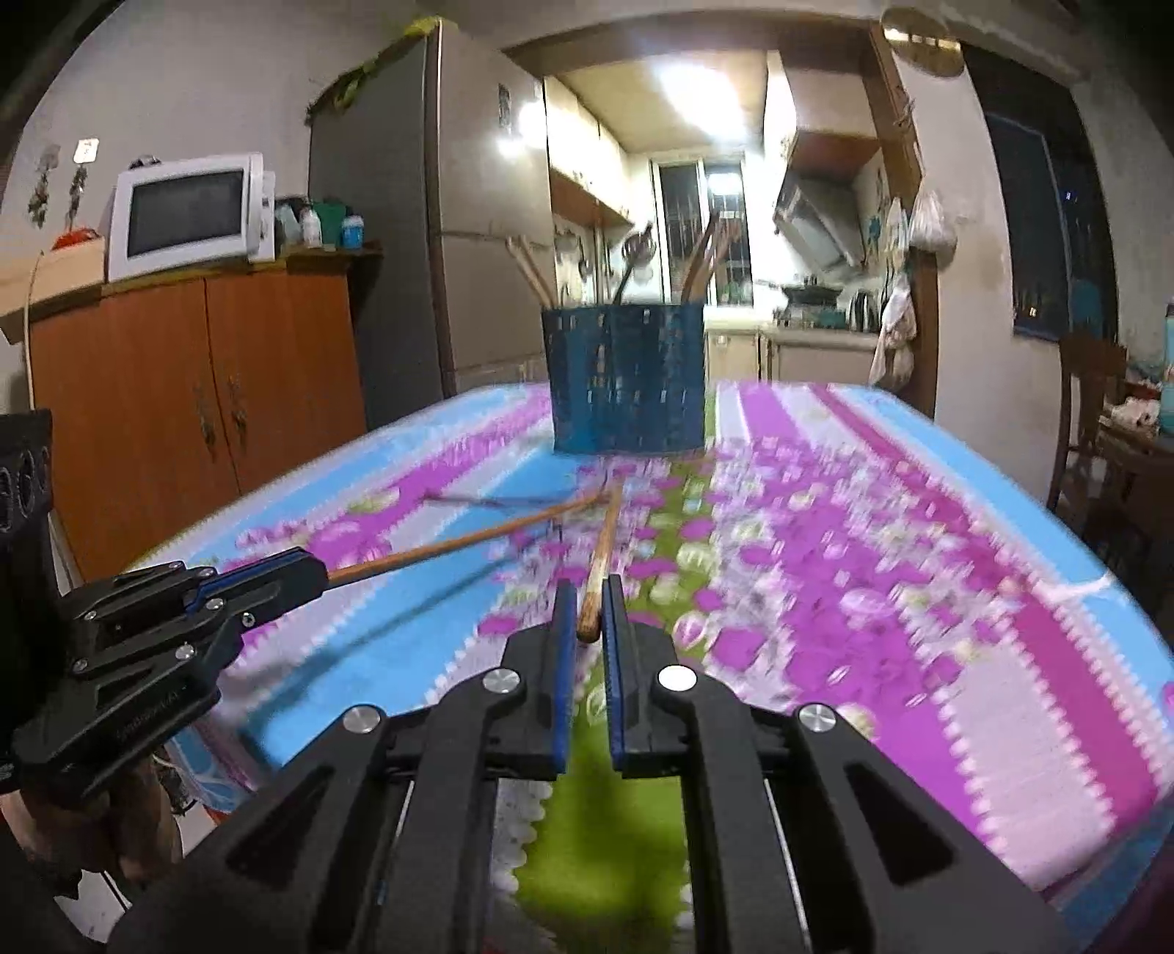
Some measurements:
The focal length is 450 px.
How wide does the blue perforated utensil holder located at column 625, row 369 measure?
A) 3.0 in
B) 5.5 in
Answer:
B
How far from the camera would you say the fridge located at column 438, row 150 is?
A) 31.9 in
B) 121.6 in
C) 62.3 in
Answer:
A
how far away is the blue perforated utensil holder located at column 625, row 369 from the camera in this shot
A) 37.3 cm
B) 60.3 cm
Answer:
A
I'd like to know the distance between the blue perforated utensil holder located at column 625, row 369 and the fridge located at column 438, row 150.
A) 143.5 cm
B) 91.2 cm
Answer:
B
